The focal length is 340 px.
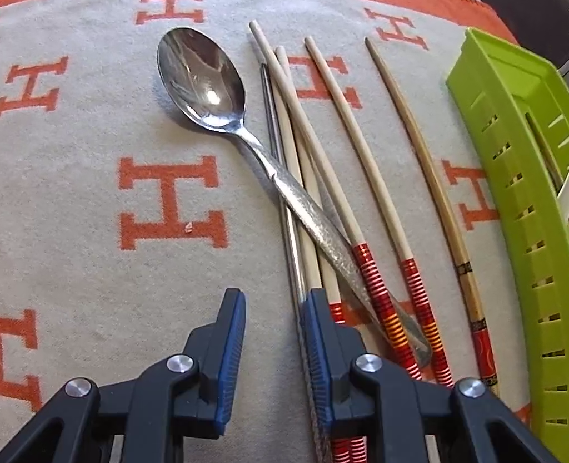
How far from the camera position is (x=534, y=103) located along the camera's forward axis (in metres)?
0.229

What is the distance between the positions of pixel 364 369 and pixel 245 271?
0.239 ft

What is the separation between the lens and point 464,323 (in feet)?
0.498

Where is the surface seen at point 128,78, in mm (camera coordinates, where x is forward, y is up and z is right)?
(160, 83, -86)

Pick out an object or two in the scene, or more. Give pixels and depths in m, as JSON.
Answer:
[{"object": "steel spoon", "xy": [203, 79], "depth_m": 0.152}, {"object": "cloth", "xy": [25, 201], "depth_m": 0.126}]

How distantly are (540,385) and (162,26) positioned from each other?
1.027ft

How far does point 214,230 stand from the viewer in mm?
143

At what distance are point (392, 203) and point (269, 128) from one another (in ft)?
0.234

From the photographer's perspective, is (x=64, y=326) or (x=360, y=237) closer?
(x=64, y=326)

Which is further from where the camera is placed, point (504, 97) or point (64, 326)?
point (504, 97)

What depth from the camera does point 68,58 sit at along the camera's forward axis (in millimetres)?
156

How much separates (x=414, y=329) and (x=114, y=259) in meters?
0.133

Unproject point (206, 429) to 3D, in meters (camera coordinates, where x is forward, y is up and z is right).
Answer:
(0.069, -0.047, -0.018)

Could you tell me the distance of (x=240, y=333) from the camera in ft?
0.350

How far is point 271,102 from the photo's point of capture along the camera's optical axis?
17.1 centimetres

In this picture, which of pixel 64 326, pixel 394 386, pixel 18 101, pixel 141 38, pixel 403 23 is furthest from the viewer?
pixel 403 23

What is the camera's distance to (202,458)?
10.9cm

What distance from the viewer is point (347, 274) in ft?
0.464
